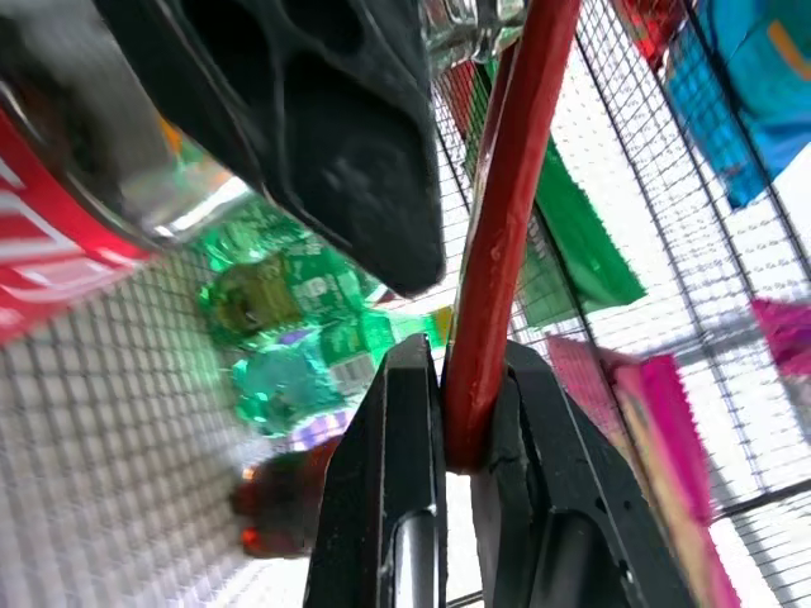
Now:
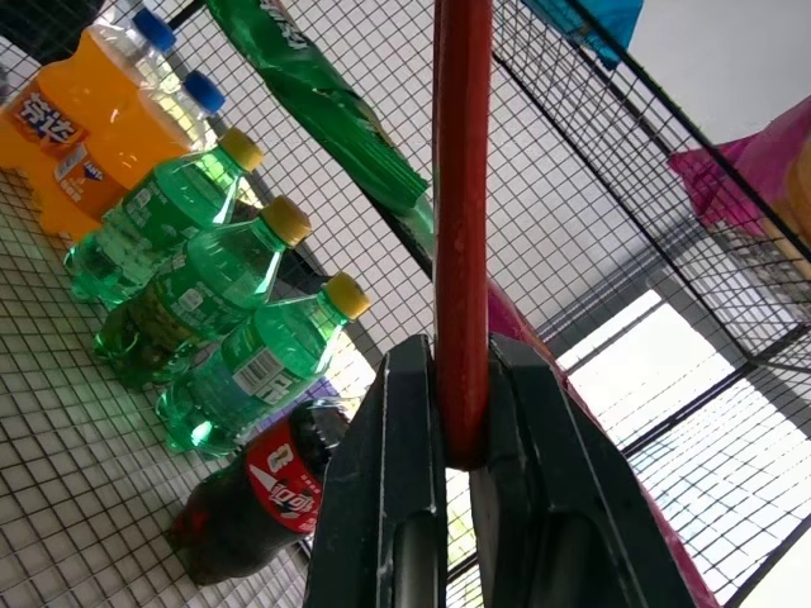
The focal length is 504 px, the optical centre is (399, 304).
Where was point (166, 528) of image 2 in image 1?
[230, 494]
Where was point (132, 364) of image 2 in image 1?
[230, 325]
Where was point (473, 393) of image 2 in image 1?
on the gripper
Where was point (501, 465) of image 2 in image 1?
on the gripper
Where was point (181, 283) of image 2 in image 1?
[311, 269]
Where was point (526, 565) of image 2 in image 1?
on the gripper
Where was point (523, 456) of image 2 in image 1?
on the gripper
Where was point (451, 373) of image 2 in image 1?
on the gripper
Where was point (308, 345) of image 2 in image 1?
hidden
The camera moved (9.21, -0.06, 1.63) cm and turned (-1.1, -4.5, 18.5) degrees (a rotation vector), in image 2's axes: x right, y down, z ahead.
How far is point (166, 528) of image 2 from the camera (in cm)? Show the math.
Same point in image 1: (230, 494)
Lens distortion: small
Without the rotation = (230, 494) rotated by (1.1, 4.5, -18.5) degrees = (338, 516)
Shift in x = 338 - 166 = 172 px
Pixels from centre = 338 - 399 = -61 px
Depth = (focal length × move right - pixels from centre × move ahead) / shift = (504 × 9.21 - (-61) × 1.63) / 172 = (4641.84 - (-99.43)) / 172 = 4741.27 / 172 = 27.6 cm
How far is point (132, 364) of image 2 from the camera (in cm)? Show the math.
Same point in image 1: (230, 325)
Lens distortion: small
Without the rotation = (230, 325) rotated by (1.1, 4.5, -18.5) degrees = (286, 360)
Shift in x = 286 - 132 = 154 px
Pixels from centre = 286 - 399 = -113 px
Depth = (focal length × move right - pixels from centre × move ahead) / shift = (504 × 9.21 - (-113) × 1.63) / 154 = (4641.84 - (-184.19)) / 154 = 4826.03 / 154 = 31.3 cm
